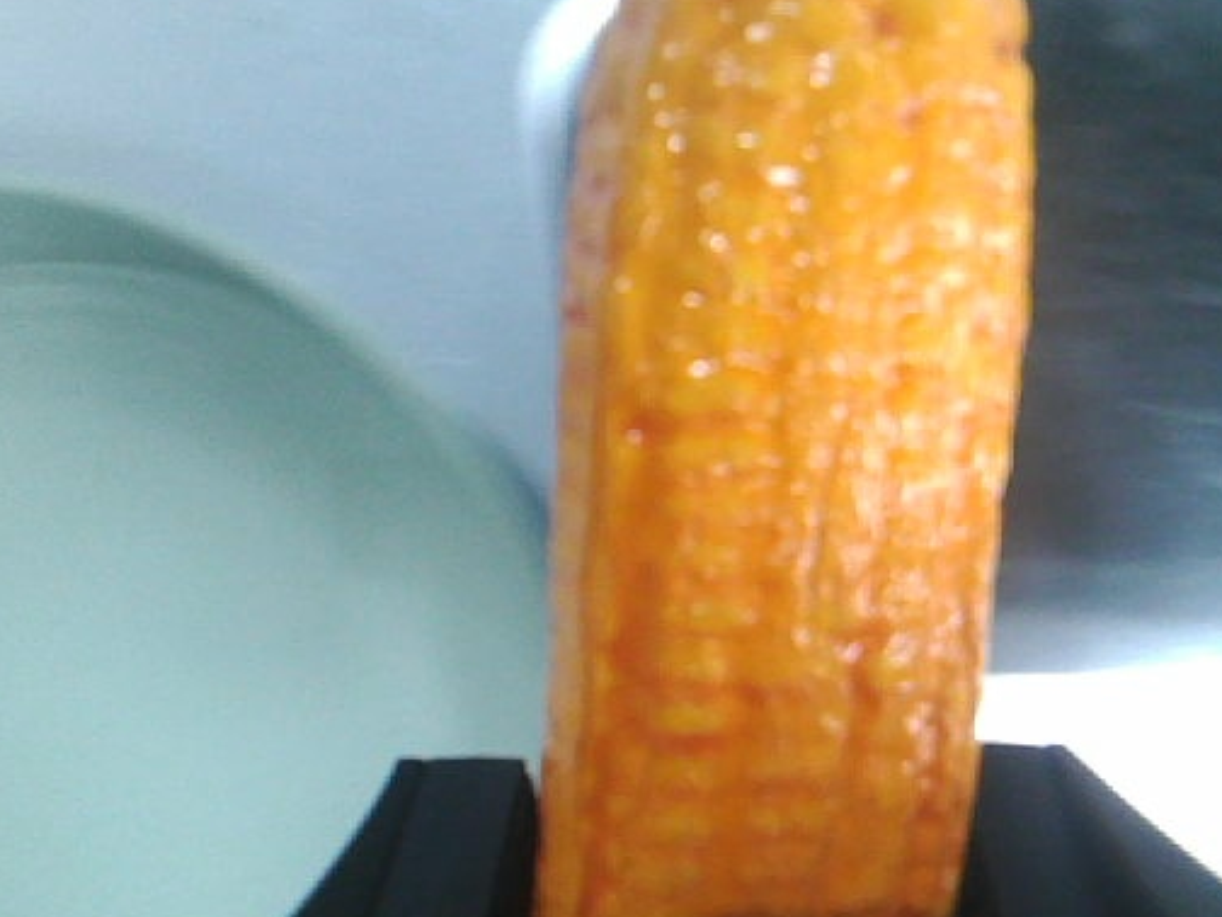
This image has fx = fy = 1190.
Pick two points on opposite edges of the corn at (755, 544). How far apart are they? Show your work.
Real size ≈ 3.3 cm
Edges: (556, 535), (995, 555)
Apparent size = sqrt((995 - 556)^2 + (555 - 535)^2) = 439 px
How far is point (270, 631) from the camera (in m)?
0.213
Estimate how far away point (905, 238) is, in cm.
8.2
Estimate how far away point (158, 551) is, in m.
0.213
